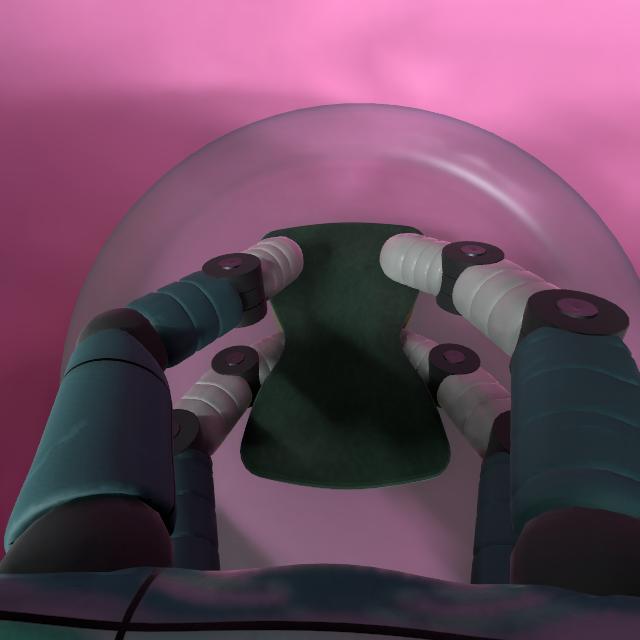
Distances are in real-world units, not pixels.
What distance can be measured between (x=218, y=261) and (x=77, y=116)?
0.326ft

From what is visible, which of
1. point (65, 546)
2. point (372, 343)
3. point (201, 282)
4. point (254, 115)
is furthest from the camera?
point (254, 115)

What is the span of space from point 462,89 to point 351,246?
0.093 metres

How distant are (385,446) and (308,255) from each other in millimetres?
74

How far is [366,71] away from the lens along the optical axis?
172mm

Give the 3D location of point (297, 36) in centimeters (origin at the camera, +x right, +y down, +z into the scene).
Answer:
(-1.0, -12.1, 16.1)

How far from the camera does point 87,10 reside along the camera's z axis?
132 mm

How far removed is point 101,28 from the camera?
137 mm

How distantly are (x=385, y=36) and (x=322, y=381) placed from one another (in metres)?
0.148

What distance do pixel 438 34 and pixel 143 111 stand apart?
0.127 metres

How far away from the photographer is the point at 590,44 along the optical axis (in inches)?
5.30

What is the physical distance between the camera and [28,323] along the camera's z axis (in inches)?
5.87

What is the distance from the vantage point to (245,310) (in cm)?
10.4

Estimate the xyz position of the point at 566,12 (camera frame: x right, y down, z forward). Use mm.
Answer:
(87, -108, 133)

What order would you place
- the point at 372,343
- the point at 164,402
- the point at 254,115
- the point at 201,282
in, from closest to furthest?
the point at 164,402, the point at 201,282, the point at 372,343, the point at 254,115

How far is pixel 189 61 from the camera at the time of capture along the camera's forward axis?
15.7cm

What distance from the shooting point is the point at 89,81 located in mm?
144

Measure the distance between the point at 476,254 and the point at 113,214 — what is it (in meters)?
0.157

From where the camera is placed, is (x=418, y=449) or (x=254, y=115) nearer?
(x=418, y=449)

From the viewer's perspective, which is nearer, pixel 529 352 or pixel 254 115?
pixel 529 352

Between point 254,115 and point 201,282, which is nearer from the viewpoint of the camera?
point 201,282

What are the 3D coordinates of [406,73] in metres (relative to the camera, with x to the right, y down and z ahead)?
(0.039, -0.111, 0.170)

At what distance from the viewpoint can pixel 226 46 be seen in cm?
15.9
